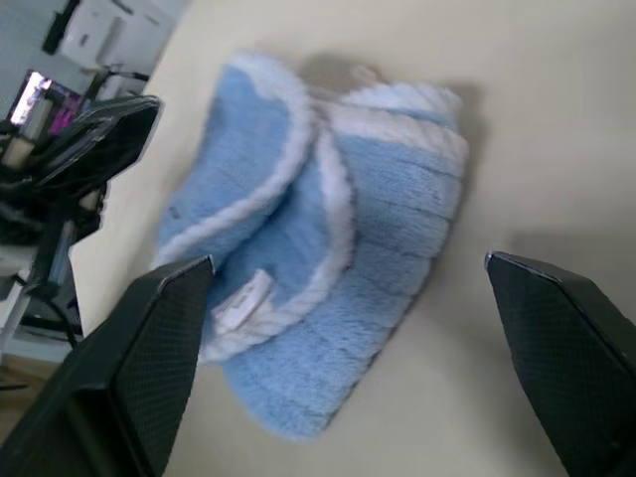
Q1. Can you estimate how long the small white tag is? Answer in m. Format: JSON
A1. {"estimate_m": 0.027}

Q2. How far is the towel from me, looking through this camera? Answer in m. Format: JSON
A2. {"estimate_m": 0.127}

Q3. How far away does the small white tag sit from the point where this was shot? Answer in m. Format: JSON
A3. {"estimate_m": 0.135}

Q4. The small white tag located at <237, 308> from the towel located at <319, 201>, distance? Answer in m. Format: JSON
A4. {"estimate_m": 0.047}

